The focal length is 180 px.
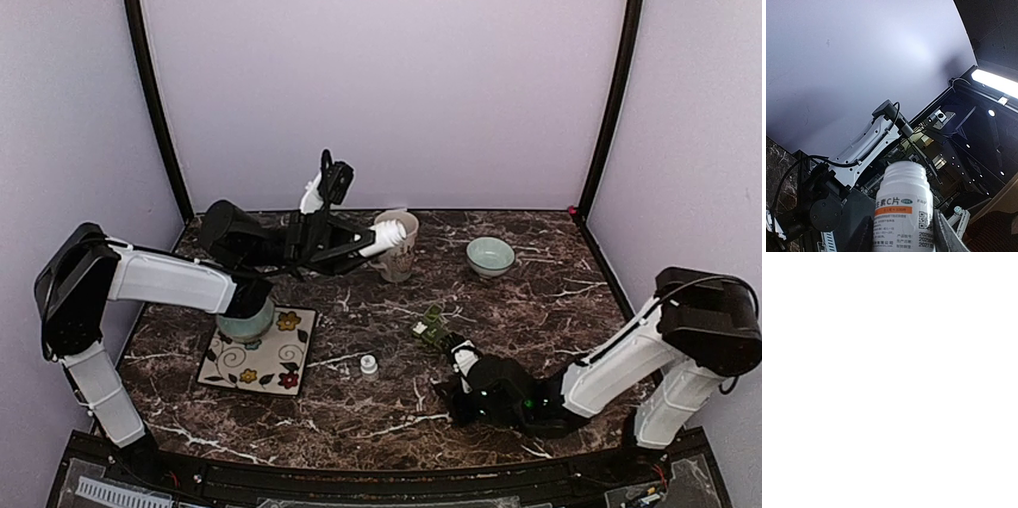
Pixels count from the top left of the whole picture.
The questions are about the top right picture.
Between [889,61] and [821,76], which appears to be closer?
[821,76]

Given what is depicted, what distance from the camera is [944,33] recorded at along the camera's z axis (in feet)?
2.288

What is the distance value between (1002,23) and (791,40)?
284.9cm

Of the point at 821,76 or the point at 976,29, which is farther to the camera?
the point at 976,29

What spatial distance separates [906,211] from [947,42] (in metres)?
0.802

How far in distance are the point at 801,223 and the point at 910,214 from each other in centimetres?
30.5

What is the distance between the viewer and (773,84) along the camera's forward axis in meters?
0.547

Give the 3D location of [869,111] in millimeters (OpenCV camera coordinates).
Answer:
(-94, -63, 751)

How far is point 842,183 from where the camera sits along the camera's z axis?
363mm

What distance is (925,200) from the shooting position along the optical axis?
85 millimetres

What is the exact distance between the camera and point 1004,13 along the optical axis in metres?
1.909

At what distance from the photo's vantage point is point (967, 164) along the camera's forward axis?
5.437 meters

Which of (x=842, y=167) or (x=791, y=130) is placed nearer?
(x=842, y=167)

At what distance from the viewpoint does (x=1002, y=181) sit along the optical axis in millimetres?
4532

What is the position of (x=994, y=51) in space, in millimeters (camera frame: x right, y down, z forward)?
(1739, -1283, 2548)

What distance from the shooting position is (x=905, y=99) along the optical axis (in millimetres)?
797

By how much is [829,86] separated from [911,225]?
0.650 metres
